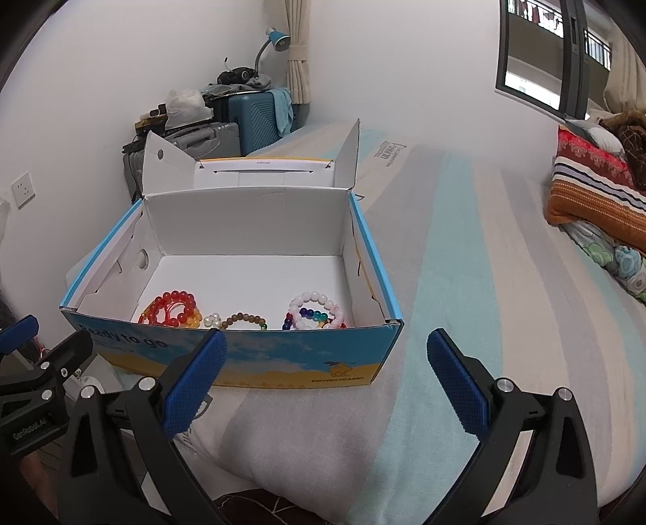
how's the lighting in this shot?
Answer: bright and fairly even
please estimate depth for the bed located at (464, 283)
Give it in centimeters. Round it.
Answer: 39
depth of the surface at (457, 150)
Give it in centimeters. Round it.
Answer: 103
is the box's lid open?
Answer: yes, it's open
How far is the surface at (360, 165) from the surface at (258, 168), in centimeters? Round it.
Answer: 43
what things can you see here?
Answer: an open box with beaded bracelets in it, a striped bed, pillows and bedding, suitcases, a blue lamp, a curtain, a window, a wall socket and black and blue grippers.
How much further away from here is the surface at (244, 319) than the box located at (283, 364), in centimeters? Round it.
Answer: 10
